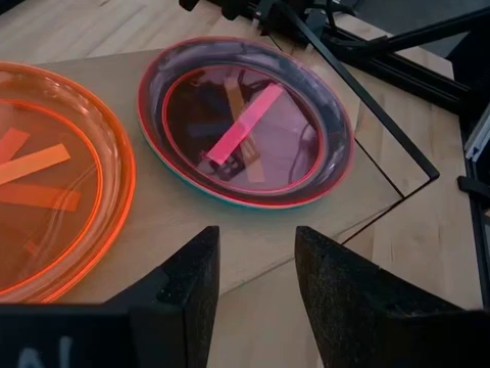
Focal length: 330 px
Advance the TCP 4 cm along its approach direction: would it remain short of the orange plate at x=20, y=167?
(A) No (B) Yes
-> B
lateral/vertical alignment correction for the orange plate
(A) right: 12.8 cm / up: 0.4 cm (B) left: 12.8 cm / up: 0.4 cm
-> B
